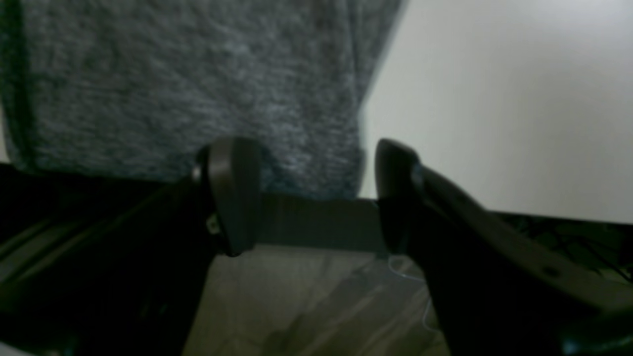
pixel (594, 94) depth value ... 13.4 centimetres
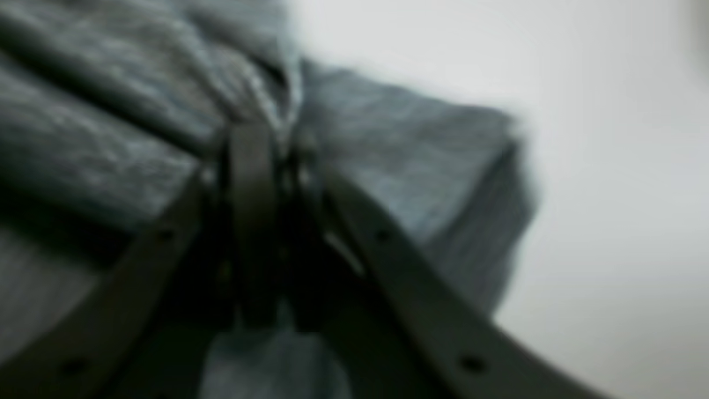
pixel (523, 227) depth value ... 17.8 centimetres
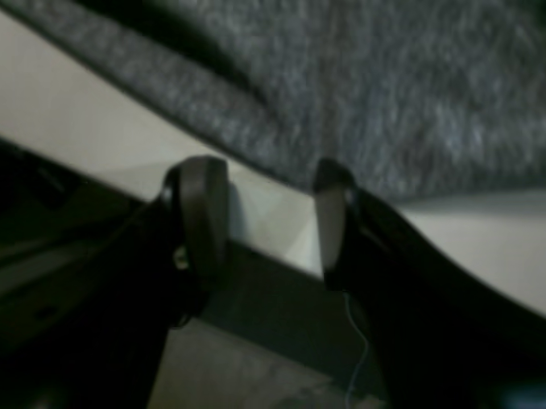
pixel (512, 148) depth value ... 10.6 centimetres
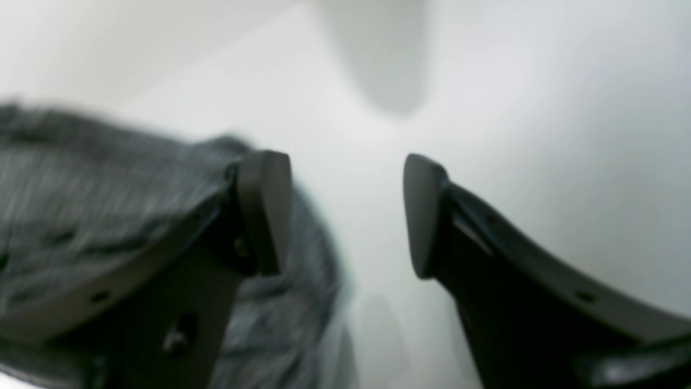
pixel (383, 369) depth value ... 17.9 centimetres
